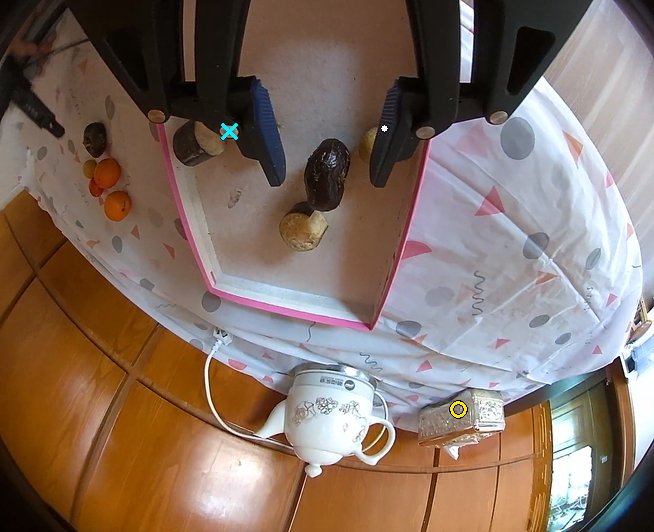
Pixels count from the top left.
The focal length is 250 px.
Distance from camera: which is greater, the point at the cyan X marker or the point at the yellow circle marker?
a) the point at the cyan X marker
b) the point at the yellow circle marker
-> b
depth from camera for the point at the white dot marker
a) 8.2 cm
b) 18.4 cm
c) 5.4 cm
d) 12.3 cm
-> a
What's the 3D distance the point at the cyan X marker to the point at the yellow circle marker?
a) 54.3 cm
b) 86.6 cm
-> a
